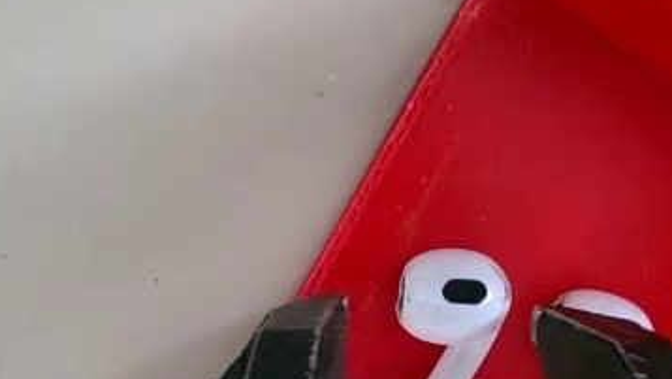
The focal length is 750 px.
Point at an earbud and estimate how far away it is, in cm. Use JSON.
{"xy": [456, 295], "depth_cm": 11.3}
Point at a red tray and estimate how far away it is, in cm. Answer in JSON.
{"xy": [597, 134], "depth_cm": 11.7}
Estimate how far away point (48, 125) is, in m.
0.108
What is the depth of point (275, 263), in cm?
11.7
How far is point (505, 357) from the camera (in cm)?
12.7
